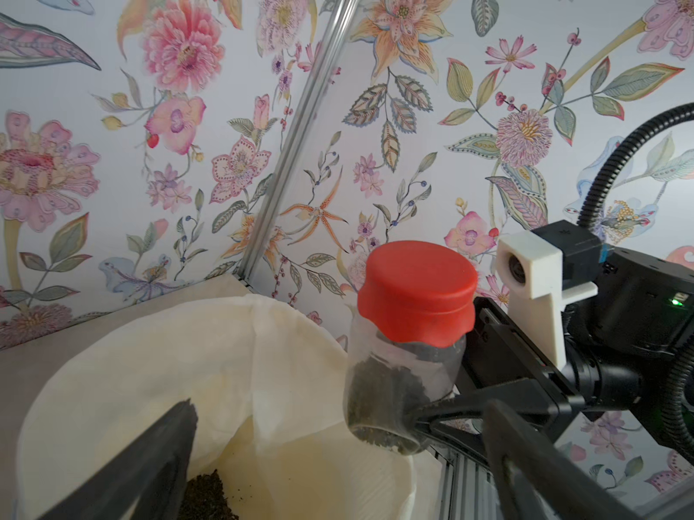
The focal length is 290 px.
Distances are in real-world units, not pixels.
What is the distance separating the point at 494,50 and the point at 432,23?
133 mm

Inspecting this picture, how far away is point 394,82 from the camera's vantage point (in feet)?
2.050

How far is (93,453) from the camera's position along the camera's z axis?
232mm

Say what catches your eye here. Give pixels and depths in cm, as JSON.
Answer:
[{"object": "red cap", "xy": [417, 293], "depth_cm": 15.0}]

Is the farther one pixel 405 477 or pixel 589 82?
pixel 589 82

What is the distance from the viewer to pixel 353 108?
672 millimetres

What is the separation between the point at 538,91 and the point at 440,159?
194 millimetres

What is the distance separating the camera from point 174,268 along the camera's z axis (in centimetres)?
64.7

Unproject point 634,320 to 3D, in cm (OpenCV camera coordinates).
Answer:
(19.8, 3.9, 20.7)

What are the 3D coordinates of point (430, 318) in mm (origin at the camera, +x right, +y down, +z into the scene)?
(43, 28, 152)

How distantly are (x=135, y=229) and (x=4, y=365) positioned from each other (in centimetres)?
25.2

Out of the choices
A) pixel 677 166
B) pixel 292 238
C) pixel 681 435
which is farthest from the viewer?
pixel 292 238

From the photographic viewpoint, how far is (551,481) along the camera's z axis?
0.226 feet

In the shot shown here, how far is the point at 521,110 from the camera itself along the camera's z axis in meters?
0.547

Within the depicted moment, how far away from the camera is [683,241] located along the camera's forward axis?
49.5 cm

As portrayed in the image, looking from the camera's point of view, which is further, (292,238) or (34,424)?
(292,238)

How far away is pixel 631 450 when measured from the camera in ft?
1.930

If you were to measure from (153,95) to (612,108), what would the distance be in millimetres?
735
